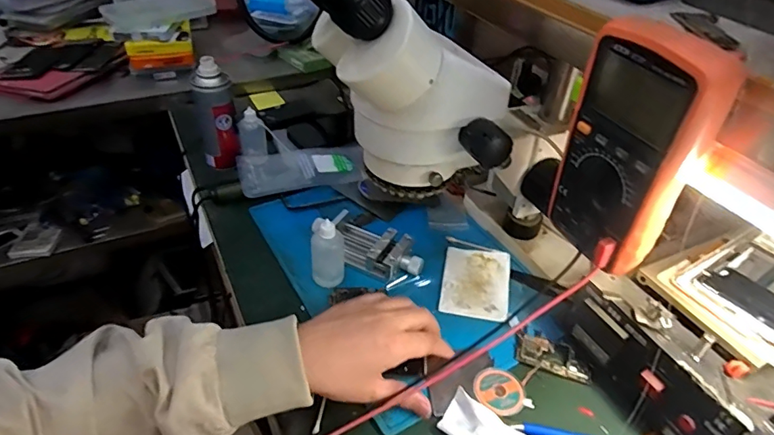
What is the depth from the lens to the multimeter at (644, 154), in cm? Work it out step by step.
Edges: (688, 33), (578, 251)
Physical size across the line of sight ≈ 17.5 cm
Apparent size = √((688 - 578)² + (251 - 33)²) = 244 px
Focal length ≈ 490 px
Distance = focal length × physical size / apparent size = 490 × 17.5 / 244 = 35.1 cm
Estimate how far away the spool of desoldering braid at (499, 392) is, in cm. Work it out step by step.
Edges: (473, 391), (524, 391)
Physical size across the line of sight ≈ 4.7 cm
Apparent size = 524 - 473 = 51 px
Distance = focal length × physical size / apparent size = 490 × 4.7 / 51 = 45.2 cm
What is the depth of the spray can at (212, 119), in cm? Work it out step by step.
Edges: (205, 55), (224, 169)
Physical size across the line of sight ≈ 15.9 cm
Apparent size = √((224 - 205)² + (169 - 55)²) = 116 px
Distance = focal length × physical size / apparent size = 490 × 15.9 / 116 = 67.2 cm
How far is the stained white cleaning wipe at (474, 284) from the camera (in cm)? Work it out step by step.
Edges: (482, 250), (472, 318)
Physical size across the line of sight ≈ 7.8 cm
Apparent size = √((482 - 472)² + (318 - 250)²) = 69 px
Distance = focal length × physical size / apparent size = 490 × 7.8 / 69 = 55.4 cm
